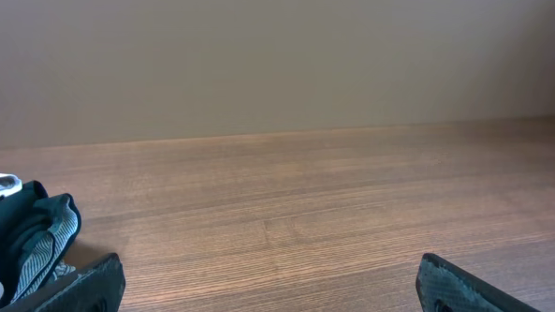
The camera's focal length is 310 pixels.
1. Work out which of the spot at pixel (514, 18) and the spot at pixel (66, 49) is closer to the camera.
The spot at pixel (66, 49).
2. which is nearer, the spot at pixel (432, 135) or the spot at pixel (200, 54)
The spot at pixel (200, 54).
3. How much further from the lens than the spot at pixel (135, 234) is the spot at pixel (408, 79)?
0.301 m.
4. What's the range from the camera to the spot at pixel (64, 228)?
0.276 m.
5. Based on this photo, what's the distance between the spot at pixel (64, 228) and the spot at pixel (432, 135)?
0.671 m.
